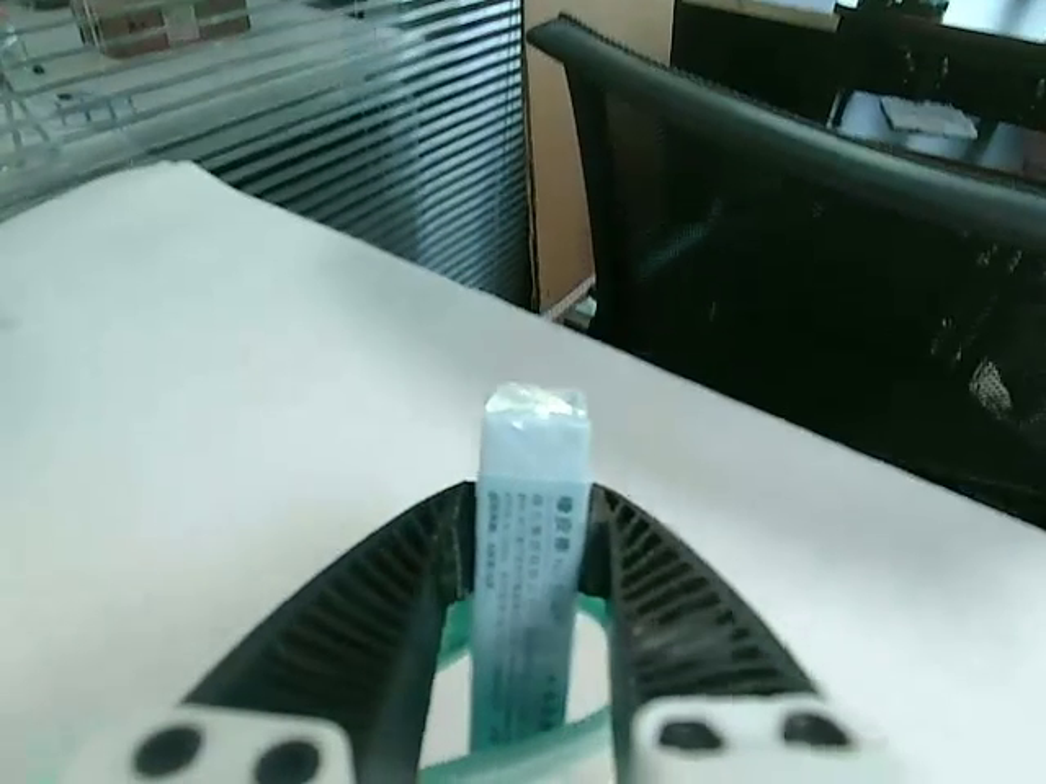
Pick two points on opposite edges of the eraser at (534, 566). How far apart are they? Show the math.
Physical size ≈ 1.8 cm
Edge pixels: (475, 565), (579, 568)
Size in the image = √((579 - 475)² + (568 - 565)²) = 104 px
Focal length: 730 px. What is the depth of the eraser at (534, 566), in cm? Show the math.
Distance from the camera = focal length × physical size / size in the image = 730 × 1.8 / 104 = 12.6 cm
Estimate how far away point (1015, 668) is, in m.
0.364
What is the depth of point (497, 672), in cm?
13.3
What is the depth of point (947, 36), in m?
1.099
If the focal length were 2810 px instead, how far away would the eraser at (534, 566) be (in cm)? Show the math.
Distance from the camera = focal length × physical size / size in the image = 2810 × 1.8 / 104 = 48.6 cm
